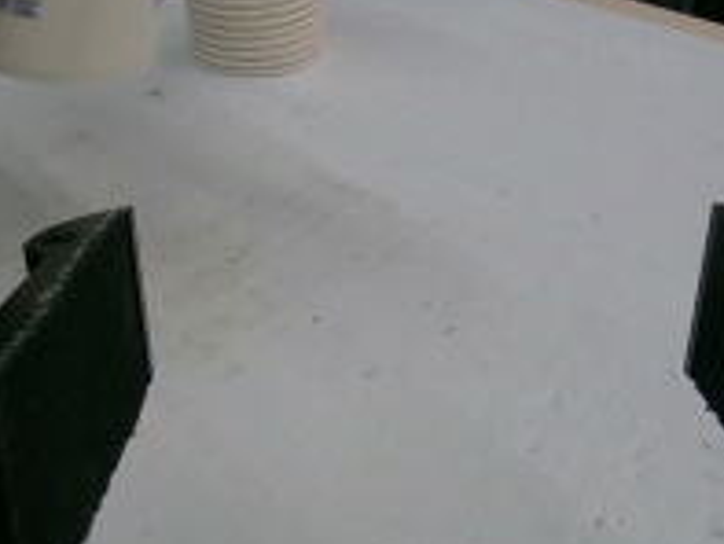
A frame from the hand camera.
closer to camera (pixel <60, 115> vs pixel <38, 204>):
Pixel <38, 204>.
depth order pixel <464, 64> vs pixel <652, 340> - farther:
Pixel <464, 64>.
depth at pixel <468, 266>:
29 centimeters.
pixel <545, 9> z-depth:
48 centimeters.
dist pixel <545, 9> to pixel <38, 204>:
31 centimeters.
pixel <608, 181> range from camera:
33 centimeters.
